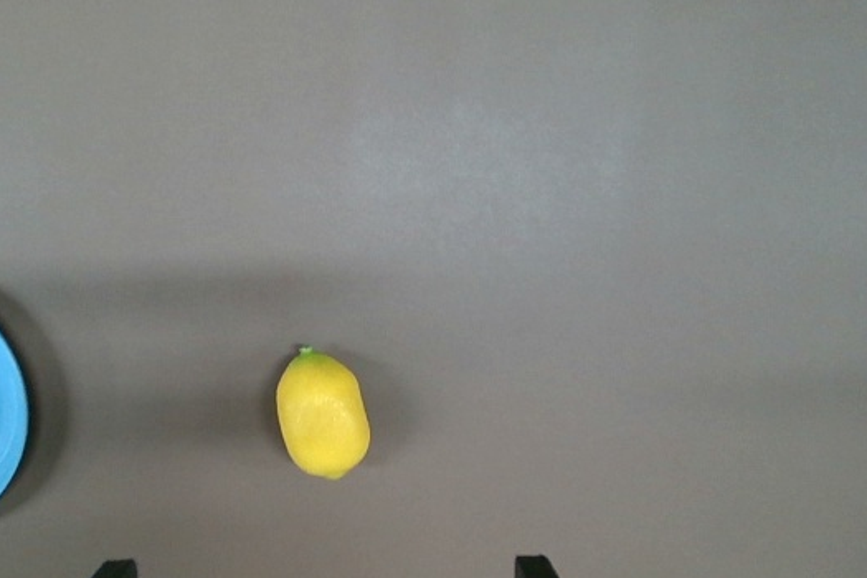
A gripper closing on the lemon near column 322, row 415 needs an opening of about 0.060 metres.
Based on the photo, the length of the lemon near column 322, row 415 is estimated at 0.094 metres.
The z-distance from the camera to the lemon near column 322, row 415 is 0.421 metres.
